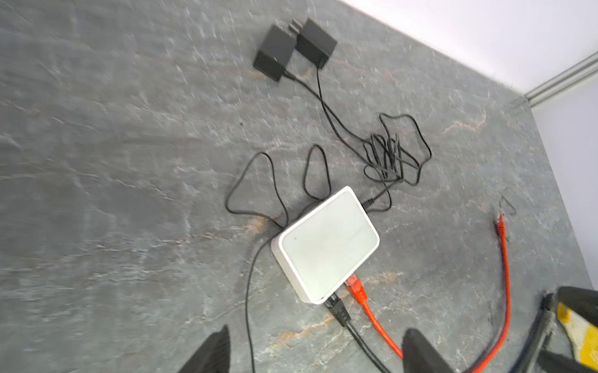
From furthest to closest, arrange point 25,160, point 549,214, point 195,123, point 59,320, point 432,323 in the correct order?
point 549,214 > point 432,323 > point 195,123 > point 25,160 > point 59,320

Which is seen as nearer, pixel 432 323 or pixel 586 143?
pixel 432 323

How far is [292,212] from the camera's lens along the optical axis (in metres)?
0.288

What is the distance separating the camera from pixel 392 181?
355 millimetres

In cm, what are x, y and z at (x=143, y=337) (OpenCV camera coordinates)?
(-11.4, 10.4, 20.3)

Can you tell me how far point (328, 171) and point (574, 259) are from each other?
56.6 cm

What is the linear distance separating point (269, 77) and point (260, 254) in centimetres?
19.7

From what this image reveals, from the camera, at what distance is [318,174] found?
0.318m

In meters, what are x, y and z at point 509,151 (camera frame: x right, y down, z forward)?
(0.424, -0.065, 0.534)

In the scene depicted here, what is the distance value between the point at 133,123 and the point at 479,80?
0.652 metres

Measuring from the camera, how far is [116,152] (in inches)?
9.33

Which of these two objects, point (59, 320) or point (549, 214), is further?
point (549, 214)

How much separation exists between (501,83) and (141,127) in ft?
2.576

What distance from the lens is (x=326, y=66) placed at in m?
0.384

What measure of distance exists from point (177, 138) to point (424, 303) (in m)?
0.322

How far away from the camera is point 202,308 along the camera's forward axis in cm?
22.4

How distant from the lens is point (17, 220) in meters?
0.197

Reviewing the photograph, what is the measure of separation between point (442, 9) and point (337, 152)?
0.374 metres

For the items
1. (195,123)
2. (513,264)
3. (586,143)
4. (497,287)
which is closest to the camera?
(195,123)

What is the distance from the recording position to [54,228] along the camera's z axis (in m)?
0.204

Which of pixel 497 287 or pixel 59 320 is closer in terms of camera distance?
pixel 59 320

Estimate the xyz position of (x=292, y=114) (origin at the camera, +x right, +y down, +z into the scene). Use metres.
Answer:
(-0.006, -0.080, 0.330)

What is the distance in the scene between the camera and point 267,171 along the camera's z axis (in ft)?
0.954
